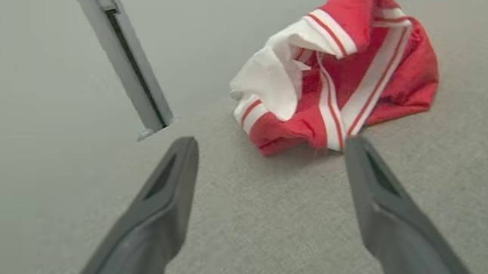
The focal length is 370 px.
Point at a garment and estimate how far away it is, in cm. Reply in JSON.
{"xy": [340, 75], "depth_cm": 31.9}
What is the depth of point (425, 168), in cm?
25.8
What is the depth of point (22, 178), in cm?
64.7
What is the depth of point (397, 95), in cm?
31.0
